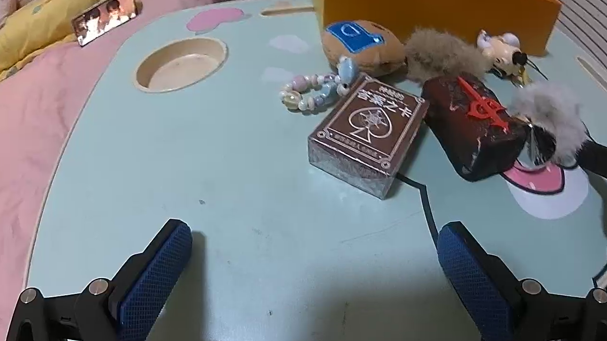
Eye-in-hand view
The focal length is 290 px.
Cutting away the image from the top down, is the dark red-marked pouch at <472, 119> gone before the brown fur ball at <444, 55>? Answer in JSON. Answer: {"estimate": "no"}
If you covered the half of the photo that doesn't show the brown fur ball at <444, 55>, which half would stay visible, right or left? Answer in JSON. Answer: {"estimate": "right"}
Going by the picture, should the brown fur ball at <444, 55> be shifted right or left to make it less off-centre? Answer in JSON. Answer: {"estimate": "left"}
